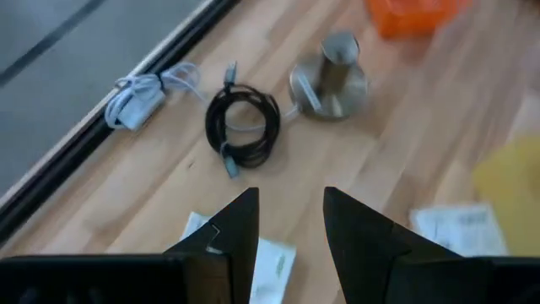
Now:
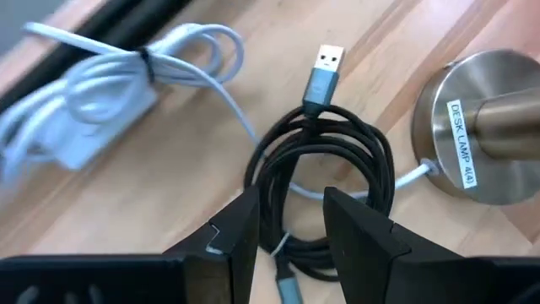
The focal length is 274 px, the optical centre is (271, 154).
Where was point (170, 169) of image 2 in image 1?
[173, 128]
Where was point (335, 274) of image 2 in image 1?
[260, 165]
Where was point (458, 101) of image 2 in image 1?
[302, 73]
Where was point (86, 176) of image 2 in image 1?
[136, 136]
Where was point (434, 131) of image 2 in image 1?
[294, 88]
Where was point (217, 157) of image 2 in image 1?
[194, 120]
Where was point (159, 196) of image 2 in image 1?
[168, 140]
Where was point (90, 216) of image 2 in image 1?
[138, 153]
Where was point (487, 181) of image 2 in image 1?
[325, 104]
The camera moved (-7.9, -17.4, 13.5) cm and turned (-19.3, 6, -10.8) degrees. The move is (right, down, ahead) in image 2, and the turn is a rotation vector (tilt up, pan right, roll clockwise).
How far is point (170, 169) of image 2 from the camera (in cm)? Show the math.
Same point in image 1: (173, 128)
Lens distortion: small
Without the rotation = (173, 128) rotated by (19.3, -6, 10.8) degrees = (143, 0)
Parallax in y = 0 - 169 = -169 px
Pixels from centre = 0 - 154 = -154 px
Depth = (focal length * move down - pixels from centre * move ahead) / parallax = (274 * (-17.4) - (-154) * 13.5) / (-169) = (-4767.6 - (-2079)) / (-169) = -2688.6 / (-169) = 15.9 cm
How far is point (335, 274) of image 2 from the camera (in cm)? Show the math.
Same point in image 1: (260, 165)
Lens distortion: small
Without the rotation = (260, 165) rotated by (19.3, -6, 10.8) degrees = (237, 65)
Parallax in y = 65 - 274 = -209 px
Pixels from centre = 65 - 154 = -89 px
Depth = (focal length * move down - pixels from centre * move ahead) / parallax = (274 * (-17.4) - (-89) * 13.5) / (-209) = (-4767.6 - (-1201.5)) / (-209) = -3566.1 / (-209) = 17.1 cm
